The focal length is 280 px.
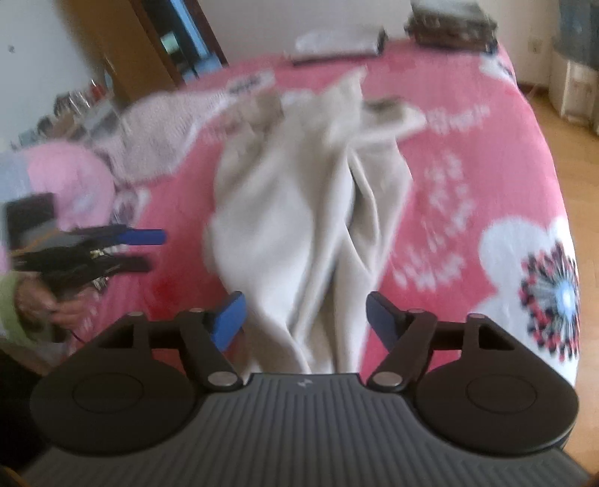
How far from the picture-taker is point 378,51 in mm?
668

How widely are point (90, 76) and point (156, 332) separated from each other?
263.1 cm

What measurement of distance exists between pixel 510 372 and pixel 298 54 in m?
0.940

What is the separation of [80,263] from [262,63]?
1040 millimetres

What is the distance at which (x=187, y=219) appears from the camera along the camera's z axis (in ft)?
1.498

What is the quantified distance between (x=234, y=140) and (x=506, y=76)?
0.627 meters

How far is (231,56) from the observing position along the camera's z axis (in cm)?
183.8

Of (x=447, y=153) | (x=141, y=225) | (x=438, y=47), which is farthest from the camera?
(x=438, y=47)

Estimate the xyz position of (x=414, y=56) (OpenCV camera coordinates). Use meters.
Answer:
(0.310, -0.483, 0.608)

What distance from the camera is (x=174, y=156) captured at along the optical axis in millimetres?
620

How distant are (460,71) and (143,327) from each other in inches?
28.10

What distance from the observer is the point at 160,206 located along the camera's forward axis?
1.707ft

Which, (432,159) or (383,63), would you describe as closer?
(432,159)

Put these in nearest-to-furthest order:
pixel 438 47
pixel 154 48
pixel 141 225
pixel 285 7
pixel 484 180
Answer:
pixel 484 180 < pixel 141 225 < pixel 438 47 < pixel 285 7 < pixel 154 48

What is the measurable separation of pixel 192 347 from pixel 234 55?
2.311 meters

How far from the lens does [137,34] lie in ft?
5.494

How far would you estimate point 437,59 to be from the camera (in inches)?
22.06

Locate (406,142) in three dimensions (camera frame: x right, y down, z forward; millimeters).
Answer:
(161, -138, 393)

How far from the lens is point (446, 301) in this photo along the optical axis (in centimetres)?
23.4

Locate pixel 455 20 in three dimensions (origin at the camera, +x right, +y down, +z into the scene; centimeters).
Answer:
(40.4, -55.8, 48.8)

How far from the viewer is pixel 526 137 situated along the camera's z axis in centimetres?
31.3

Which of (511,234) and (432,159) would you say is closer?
(511,234)

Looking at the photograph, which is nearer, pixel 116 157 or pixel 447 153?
pixel 447 153
